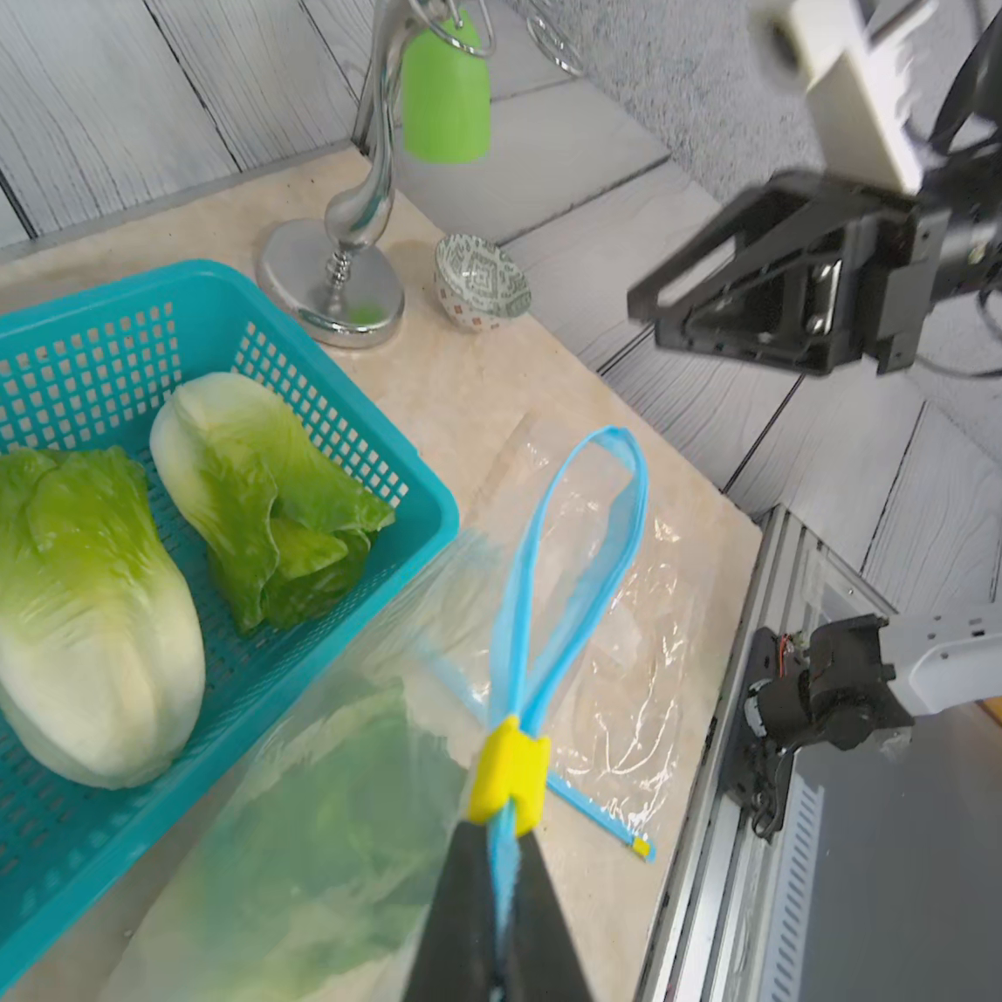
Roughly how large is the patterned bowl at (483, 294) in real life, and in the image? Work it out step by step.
Real size ≈ 11.4 cm
Edge pixels: (455, 235), (501, 326)
Apparent size = sqrt((501 - 455)^2 + (326 - 235)^2) = 102 px
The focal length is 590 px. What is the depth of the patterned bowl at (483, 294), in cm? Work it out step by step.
Depth = focal length * real size / apparent size = 590 * 11.4 / 102 = 65.9 cm
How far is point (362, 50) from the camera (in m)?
0.65
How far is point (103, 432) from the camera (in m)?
0.40
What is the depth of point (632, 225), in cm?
66.7
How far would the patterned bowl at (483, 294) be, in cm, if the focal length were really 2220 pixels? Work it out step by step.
Depth = focal length * real size / apparent size = 2220 * 11.4 / 102 = 248.1 cm
